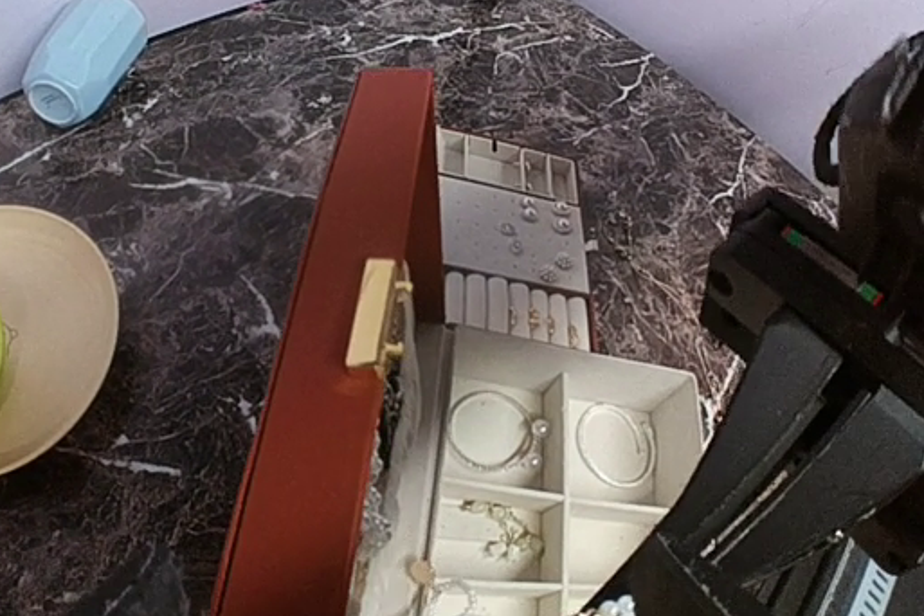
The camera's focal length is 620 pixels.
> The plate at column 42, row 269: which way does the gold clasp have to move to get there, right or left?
Left.
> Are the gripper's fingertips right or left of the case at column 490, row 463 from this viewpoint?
Left.
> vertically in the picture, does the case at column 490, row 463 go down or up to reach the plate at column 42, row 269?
Up.
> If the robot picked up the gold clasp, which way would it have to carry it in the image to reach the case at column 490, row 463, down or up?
Down.
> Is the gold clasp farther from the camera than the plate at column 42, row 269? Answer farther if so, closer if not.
Closer.
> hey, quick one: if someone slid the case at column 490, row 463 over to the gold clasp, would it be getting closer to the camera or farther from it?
Closer.
